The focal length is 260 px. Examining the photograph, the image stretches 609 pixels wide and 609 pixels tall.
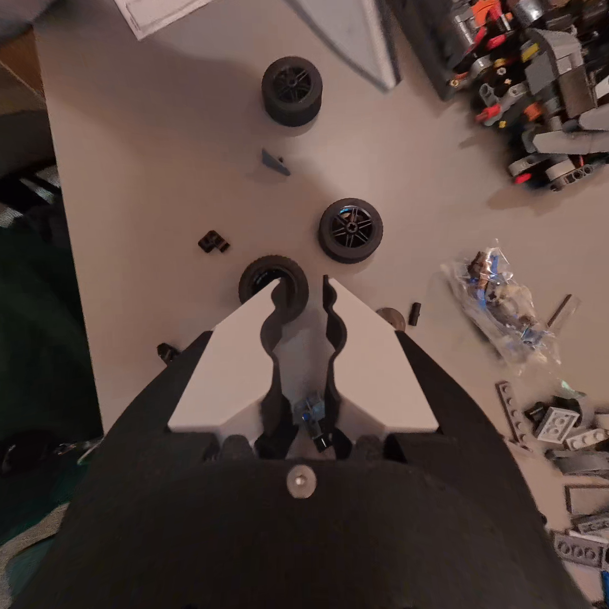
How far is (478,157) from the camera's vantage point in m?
0.188

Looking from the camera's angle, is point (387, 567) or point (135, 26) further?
point (135, 26)

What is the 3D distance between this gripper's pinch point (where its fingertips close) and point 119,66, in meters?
0.224

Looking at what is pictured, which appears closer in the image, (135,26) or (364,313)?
(364,313)

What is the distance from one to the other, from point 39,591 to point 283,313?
0.415 ft

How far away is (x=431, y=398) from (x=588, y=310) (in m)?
0.196

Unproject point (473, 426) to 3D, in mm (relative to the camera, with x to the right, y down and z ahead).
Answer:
(42, 30, 63)

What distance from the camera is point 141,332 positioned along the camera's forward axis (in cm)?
17.9

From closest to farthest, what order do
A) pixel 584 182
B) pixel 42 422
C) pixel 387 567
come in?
pixel 387 567 < pixel 584 182 < pixel 42 422

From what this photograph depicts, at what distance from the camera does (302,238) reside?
0.185 m

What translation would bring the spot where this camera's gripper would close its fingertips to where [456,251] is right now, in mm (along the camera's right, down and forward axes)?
(108, -23, 30)

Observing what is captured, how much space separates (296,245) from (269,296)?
8.2cm

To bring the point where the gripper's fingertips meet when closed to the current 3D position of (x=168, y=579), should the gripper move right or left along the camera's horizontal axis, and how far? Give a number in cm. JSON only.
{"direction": "left", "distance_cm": 2.1}

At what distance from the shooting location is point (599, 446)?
0.168 meters

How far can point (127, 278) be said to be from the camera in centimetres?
18.3

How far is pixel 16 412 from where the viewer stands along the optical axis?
0.195 metres

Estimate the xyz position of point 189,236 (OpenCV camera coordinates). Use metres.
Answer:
(-0.083, -0.050, 0.185)

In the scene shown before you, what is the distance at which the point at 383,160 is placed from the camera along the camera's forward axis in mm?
189

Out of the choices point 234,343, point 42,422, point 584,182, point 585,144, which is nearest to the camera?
point 234,343

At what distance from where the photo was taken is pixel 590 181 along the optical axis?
0.186 m

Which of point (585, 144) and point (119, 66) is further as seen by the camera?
point (119, 66)

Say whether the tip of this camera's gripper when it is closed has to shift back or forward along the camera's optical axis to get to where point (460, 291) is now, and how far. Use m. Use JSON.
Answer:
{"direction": "forward", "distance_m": 0.021}

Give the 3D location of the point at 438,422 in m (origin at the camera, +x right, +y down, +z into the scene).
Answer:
(0.034, 0.030, 0.064)

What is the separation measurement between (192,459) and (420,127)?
240mm

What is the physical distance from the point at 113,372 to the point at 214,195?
0.143 m

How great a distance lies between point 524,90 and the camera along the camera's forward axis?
163 mm

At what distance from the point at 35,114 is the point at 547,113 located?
60.0cm
